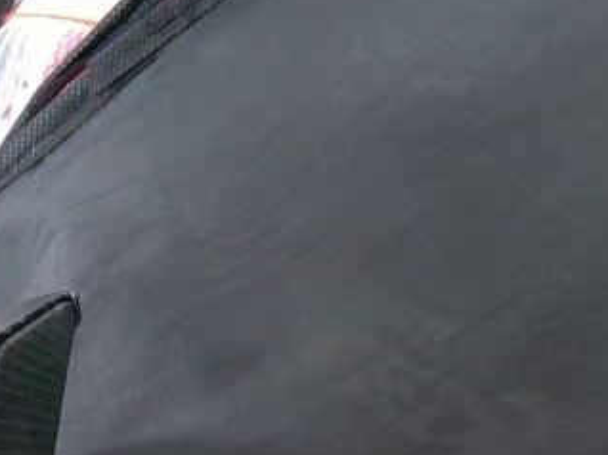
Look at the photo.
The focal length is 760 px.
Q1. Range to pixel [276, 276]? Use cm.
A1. 11.0 cm, roughly.

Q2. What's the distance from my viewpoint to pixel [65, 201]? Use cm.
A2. 14.8 cm or so.

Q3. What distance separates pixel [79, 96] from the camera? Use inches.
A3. Roughly 6.4 in from the viewpoint.

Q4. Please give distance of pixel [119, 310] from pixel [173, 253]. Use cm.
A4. Approximately 1.3 cm.

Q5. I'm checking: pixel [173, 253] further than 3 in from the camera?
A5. yes

